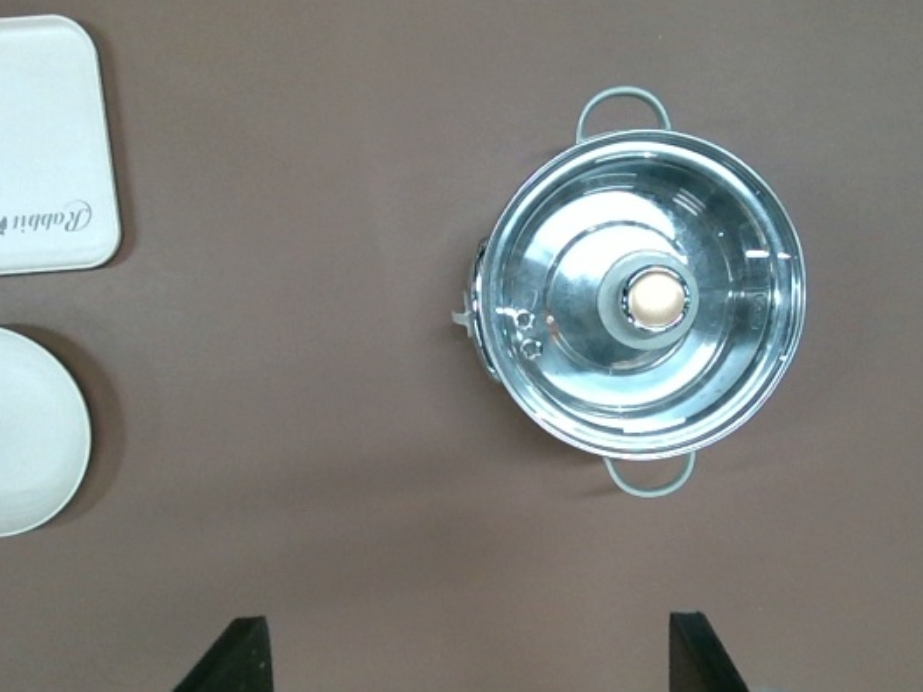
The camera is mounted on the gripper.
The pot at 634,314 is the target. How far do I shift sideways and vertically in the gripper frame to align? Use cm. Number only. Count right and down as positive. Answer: (+9.4, -6.9)
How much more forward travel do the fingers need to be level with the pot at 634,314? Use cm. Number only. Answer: 30.2
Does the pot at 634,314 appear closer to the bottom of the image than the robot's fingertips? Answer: no
